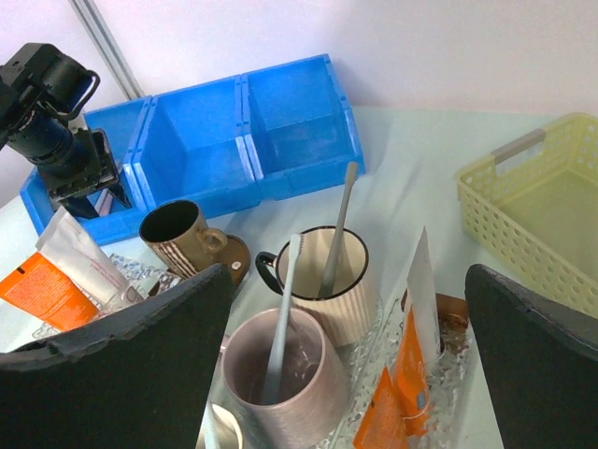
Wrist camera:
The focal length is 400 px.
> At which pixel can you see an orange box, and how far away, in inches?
I'd need a view that shows the orange box, and this one doesn't.
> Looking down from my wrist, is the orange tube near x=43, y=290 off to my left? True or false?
true
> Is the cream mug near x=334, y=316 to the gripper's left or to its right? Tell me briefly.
Going by the photo, left.
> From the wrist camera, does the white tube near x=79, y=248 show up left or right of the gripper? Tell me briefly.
Left for the white tube near x=79, y=248.
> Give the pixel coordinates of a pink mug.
x=315, y=412
